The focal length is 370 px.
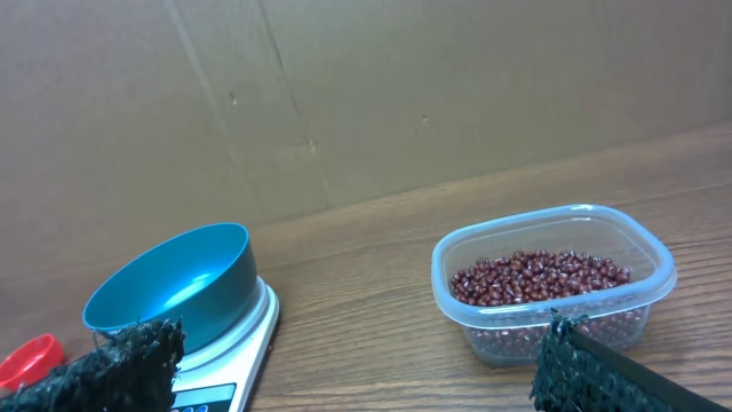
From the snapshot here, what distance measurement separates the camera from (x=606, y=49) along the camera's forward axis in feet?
1.676

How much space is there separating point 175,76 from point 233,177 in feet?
0.615

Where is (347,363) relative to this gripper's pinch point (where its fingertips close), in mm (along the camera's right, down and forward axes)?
(-14, 109, 241)

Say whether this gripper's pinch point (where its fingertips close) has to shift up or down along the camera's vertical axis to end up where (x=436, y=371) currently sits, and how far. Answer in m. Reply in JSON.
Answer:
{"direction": "down", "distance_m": 0.100}

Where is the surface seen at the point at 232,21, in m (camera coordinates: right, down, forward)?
(-0.195, -0.274, 0.552)

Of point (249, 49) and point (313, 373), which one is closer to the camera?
point (313, 373)

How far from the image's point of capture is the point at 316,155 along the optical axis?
2.050 ft

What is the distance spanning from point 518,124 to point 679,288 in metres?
0.329

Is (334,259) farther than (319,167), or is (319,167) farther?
(319,167)

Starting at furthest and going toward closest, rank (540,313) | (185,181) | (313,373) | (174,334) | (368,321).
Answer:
(185,181) > (368,321) > (313,373) > (540,313) > (174,334)

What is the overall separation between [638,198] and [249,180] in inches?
22.44

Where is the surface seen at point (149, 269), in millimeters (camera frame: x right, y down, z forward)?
(-250, 76, 432)

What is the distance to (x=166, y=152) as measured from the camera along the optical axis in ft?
2.142

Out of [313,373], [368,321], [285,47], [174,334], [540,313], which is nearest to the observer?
[174,334]

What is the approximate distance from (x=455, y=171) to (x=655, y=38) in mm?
318

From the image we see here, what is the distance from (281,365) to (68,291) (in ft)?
1.854

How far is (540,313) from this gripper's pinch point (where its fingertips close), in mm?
182

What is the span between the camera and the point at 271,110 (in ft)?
1.975

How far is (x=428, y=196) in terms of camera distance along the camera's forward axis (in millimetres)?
592

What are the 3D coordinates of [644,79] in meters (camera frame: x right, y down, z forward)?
(0.399, -0.177, 0.521)

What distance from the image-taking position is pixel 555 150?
0.577 meters

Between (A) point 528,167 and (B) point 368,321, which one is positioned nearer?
(B) point 368,321

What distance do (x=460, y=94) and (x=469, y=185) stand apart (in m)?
0.140

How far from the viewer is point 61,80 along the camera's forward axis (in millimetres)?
619

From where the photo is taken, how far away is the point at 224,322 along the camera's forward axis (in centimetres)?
34.9

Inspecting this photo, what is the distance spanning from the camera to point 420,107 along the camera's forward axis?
0.573 metres

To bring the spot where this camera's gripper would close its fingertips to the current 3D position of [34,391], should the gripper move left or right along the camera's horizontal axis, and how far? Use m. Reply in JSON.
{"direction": "left", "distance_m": 0.052}
